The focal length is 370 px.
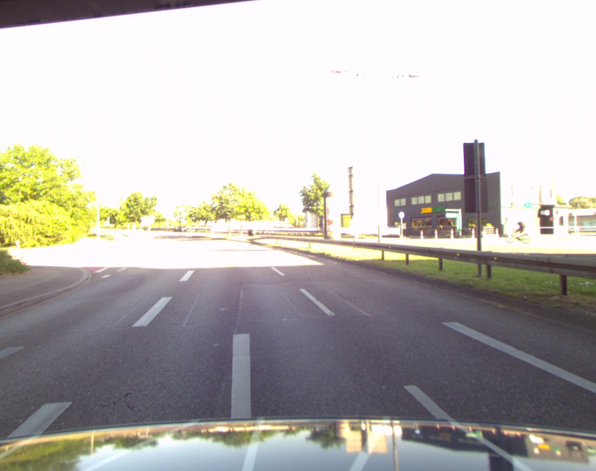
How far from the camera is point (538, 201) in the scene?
46.9 metres

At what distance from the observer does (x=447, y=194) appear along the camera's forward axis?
4977 centimetres

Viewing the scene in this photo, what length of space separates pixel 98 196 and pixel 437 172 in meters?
50.3

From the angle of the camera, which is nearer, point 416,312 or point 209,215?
point 416,312

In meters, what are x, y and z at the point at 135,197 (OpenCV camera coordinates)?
(-24.82, -5.69, 53.93)

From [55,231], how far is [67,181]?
1335 centimetres

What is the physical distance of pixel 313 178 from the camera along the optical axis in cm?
5597

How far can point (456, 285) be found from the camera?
925cm

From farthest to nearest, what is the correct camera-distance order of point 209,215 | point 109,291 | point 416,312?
point 209,215
point 109,291
point 416,312

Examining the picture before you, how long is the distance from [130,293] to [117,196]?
59.8 m

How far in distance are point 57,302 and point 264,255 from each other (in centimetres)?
1476

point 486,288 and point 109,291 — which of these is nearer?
point 486,288

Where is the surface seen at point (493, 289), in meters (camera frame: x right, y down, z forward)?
(4.21, 1.16, 8.66)

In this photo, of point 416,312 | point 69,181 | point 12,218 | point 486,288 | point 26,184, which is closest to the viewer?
point 416,312

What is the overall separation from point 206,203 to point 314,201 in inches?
1012

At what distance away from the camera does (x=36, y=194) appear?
50732 mm

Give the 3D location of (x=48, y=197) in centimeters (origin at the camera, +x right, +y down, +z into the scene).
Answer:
(-3422, -525, 4755)

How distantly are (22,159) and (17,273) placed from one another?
51.3 meters

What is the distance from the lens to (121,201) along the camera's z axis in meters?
63.2

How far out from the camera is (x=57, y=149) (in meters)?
54.5

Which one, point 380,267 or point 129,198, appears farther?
point 129,198

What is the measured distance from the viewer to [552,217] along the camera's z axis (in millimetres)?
46554

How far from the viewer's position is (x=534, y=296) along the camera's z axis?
769cm
